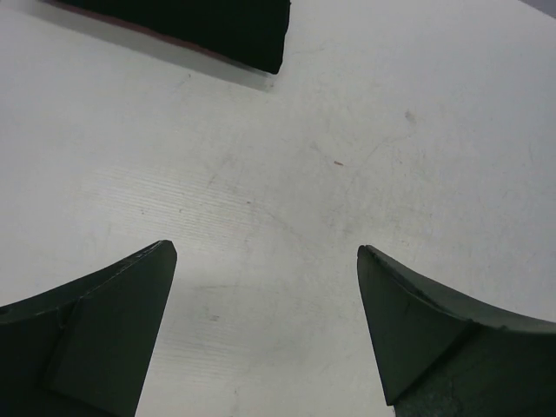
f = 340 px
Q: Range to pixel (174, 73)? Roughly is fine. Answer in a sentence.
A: It's 0.38 meters away.
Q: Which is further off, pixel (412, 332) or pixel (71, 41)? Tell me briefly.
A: Pixel (71, 41), I'd say.
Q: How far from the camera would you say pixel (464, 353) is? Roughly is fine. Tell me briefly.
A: 0.06 meters, roughly.
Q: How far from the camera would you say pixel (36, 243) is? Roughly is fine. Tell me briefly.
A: Approximately 0.33 meters.
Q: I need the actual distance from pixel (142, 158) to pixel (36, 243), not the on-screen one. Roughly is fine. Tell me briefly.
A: Around 0.13 meters, point to point.
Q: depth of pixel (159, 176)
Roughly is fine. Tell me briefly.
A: Roughly 0.36 meters.
